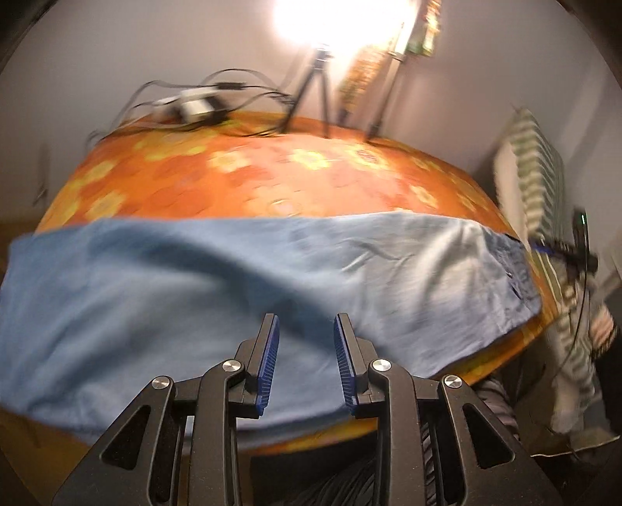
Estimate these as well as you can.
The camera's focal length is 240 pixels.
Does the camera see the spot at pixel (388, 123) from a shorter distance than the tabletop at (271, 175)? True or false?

false

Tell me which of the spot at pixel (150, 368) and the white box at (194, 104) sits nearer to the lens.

spot at pixel (150, 368)

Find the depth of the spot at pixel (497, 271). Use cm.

30.5

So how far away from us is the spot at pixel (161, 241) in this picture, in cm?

20.7

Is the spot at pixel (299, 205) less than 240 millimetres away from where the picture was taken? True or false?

false

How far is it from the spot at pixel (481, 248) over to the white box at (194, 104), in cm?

61.3

